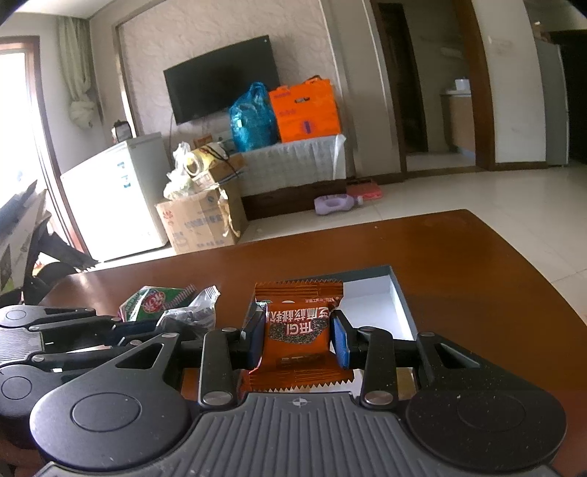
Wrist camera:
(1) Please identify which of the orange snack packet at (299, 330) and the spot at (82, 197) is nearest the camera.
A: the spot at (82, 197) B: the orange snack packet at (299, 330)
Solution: B
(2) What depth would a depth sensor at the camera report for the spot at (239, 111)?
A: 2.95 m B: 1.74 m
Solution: B
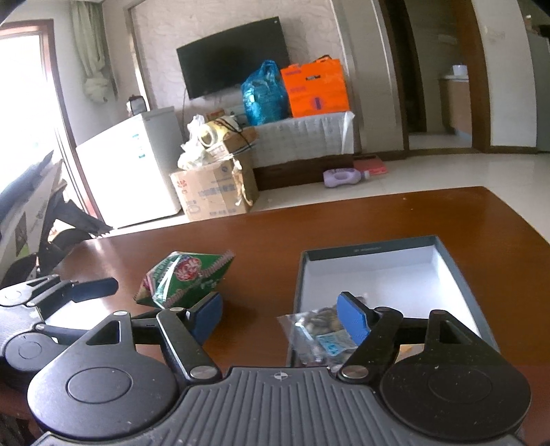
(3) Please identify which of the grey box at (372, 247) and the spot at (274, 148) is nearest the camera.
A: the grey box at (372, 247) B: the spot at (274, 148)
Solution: A
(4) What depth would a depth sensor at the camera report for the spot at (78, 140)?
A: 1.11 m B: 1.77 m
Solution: B
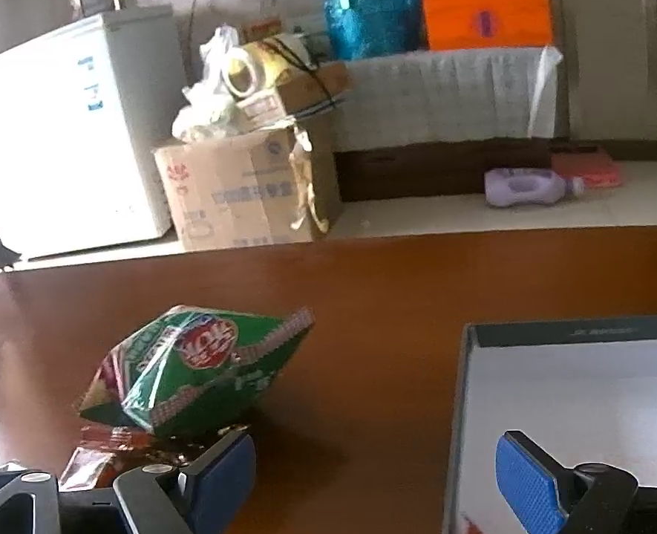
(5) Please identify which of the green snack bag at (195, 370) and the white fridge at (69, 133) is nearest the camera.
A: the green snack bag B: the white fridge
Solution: A
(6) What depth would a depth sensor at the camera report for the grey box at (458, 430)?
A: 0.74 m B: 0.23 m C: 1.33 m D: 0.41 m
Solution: B
